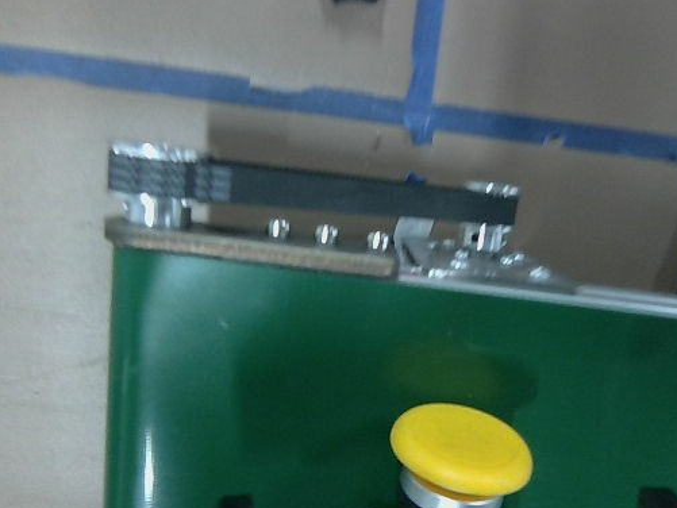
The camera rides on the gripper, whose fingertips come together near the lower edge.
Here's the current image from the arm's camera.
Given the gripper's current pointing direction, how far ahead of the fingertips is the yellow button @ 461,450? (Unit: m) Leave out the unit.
0.010
